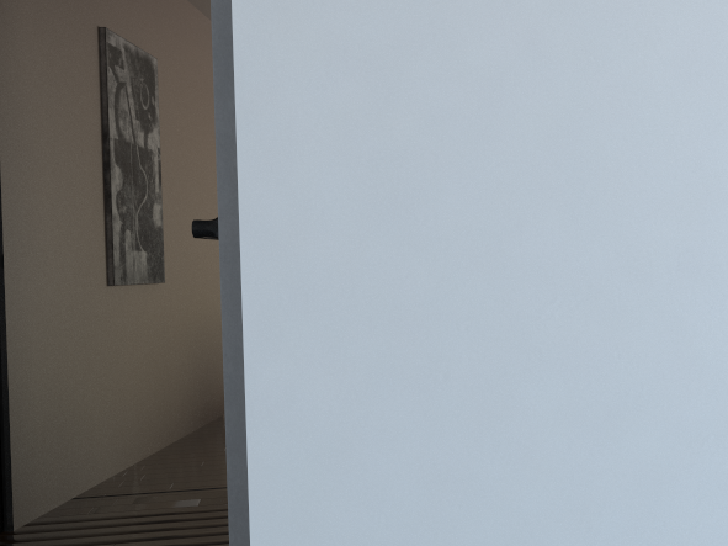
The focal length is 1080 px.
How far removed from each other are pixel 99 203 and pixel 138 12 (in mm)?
1184

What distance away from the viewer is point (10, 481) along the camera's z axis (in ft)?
13.6

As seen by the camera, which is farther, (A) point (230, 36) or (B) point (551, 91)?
(A) point (230, 36)

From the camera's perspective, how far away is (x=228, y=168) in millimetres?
1628

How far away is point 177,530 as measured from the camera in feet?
13.0

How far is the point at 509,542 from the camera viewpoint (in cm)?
100

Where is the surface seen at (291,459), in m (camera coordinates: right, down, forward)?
(-0.06, 0.17, 1.02)

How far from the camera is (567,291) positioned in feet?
3.25

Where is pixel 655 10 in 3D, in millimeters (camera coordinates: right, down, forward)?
(269, -244, 978)

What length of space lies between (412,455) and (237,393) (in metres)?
0.66

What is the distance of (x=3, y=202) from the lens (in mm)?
4157

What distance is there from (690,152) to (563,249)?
15 centimetres

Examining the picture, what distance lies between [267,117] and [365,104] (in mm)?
89

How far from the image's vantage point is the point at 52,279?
4.56m

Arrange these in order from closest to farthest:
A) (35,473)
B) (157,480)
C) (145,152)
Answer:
(35,473) → (157,480) → (145,152)

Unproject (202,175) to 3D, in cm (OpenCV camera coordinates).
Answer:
(-95, -59, 684)

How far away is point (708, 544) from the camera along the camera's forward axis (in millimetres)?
976

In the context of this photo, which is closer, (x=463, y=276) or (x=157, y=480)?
(x=463, y=276)

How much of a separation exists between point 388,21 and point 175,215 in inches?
211

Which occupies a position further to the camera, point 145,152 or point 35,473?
point 145,152

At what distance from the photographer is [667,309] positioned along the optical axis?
3.21ft

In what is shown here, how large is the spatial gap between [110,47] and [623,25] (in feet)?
14.8

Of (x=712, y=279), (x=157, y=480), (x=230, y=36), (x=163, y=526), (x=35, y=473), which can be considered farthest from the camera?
(x=157, y=480)
